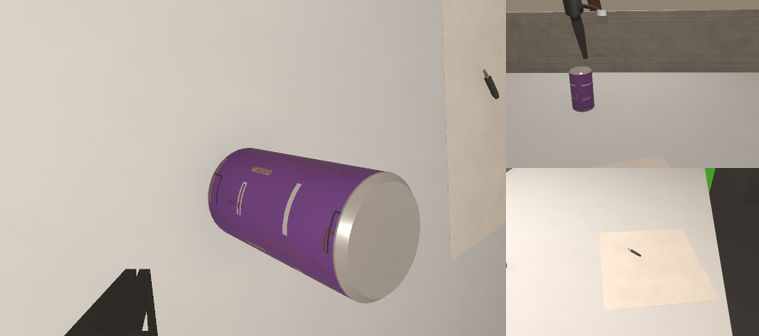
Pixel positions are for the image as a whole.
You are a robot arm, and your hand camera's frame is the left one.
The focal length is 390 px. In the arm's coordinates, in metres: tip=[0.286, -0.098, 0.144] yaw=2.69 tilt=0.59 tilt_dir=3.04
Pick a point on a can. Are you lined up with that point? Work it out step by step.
Can: pixel (320, 218)
Where the gripper would land: (65, 203)
Error right in the image ≈ 0.094 m
Error up in the image ≈ 0.005 m, after correcting for the viewing angle (in raw pixels, the point is below the landing spot)
Image right, in the arm's axes = (cos(yaw), sin(yaw)) = (cos(2.69), sin(2.69)) = (-0.900, 0.436)
Image up, in the arm's axes = (-sin(yaw), cos(yaw)) = (-0.436, -0.900)
Move = error right × image right + error up × image up = 0.094 × (-0.900, 0.436) + 0.005 × (-0.436, -0.900) = (-0.087, 0.036) m
Target = tip + move = (0.286, -0.098) + (-0.087, 0.036) = (0.199, -0.062) m
Length of the move = √((-0.087)² + 0.036²) = 0.094 m
Lined up (within 0.02 m)? 0.094 ≥ 0.02, so no
